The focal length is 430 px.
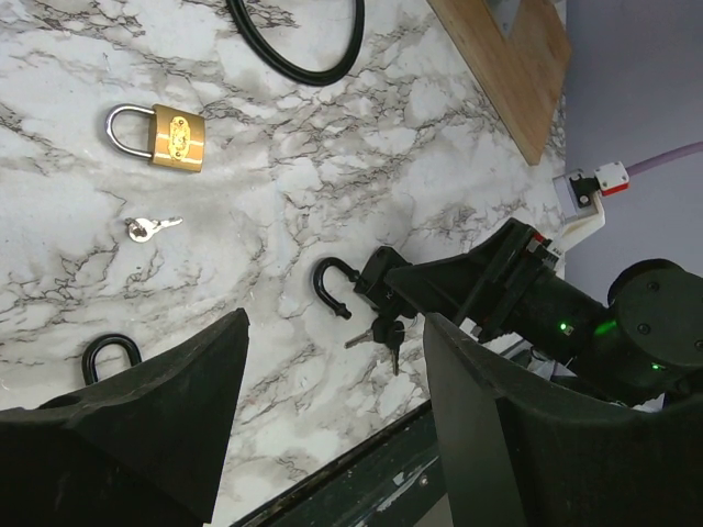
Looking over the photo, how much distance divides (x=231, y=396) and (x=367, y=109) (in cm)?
32.8

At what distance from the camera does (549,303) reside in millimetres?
316

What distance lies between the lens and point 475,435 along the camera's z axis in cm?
9.0

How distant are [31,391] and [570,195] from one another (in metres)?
0.375

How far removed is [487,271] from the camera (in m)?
0.316

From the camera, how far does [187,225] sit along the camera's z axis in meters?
0.287

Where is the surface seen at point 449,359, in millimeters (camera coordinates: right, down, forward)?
(25, 24, 112)

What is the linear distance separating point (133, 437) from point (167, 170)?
238 mm

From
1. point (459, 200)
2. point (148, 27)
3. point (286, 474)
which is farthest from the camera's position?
point (459, 200)

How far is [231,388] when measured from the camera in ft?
0.426

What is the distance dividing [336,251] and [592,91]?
59.4cm

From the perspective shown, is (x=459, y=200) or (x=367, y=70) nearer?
(x=367, y=70)

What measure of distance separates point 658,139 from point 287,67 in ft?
2.046

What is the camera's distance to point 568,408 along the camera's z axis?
6.9 cm

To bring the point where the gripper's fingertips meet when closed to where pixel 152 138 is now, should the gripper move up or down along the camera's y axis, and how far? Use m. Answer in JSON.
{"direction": "up", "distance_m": 0.098}

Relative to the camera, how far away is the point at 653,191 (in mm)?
680

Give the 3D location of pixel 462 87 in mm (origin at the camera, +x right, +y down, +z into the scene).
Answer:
(127, -213, 501)

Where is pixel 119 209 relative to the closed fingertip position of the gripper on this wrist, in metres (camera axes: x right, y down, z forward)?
(-0.136, -0.055, 0.108)

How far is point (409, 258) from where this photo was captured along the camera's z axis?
455 mm

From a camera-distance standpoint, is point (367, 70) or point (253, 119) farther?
point (367, 70)

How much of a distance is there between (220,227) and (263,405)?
0.144 metres

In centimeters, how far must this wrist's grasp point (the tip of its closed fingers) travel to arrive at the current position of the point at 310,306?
22.0

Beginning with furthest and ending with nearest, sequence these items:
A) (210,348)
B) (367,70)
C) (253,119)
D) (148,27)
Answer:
(367,70) > (253,119) > (148,27) > (210,348)

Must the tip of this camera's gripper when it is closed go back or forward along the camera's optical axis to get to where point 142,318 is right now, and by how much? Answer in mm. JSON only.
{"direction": "forward", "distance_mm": 123}

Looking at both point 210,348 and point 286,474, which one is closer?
point 210,348

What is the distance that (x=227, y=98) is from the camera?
0.301m

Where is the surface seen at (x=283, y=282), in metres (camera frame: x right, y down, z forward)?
(-0.057, 0.011, 0.346)
